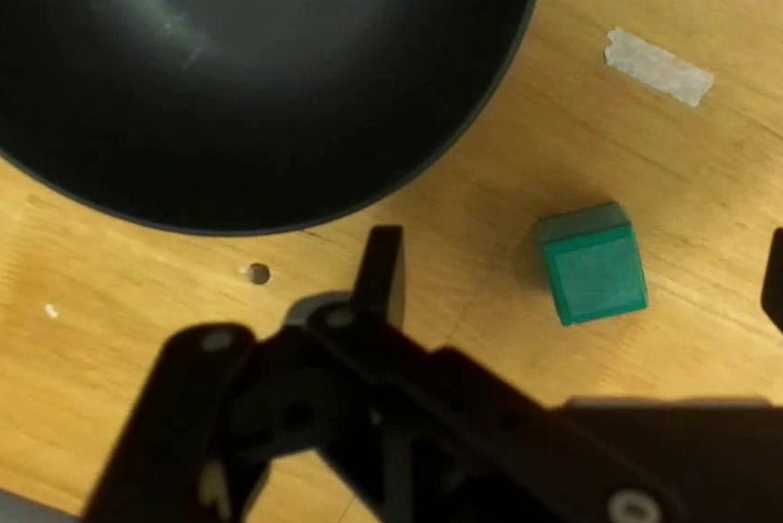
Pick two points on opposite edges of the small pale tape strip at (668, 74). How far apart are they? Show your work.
Physical size ≈ 4.0 cm
Edges: (608, 44), (706, 93)
Size in pixels = √((706 - 608)² + (93 - 44)²) = 110 px
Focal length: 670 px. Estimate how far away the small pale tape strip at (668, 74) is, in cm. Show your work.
Distance = focal length × physical size / size in pixels = 670 × 4.0 / 110 = 24.4 cm
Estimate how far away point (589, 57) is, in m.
0.24
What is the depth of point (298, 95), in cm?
23.8
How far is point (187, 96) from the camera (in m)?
0.23
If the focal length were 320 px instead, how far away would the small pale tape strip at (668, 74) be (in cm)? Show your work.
Distance = focal length × physical size / size in pixels = 320 × 4.0 / 110 = 11.6 cm
